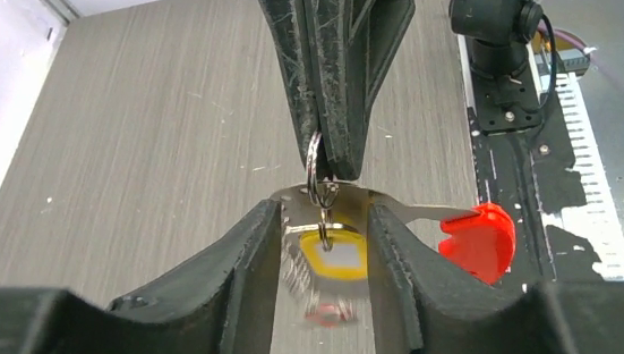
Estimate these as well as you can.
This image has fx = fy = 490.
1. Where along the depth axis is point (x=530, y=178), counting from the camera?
about 0.518m
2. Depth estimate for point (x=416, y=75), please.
about 0.630m
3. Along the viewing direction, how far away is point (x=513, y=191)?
about 0.519m
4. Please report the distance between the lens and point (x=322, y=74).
about 0.129m
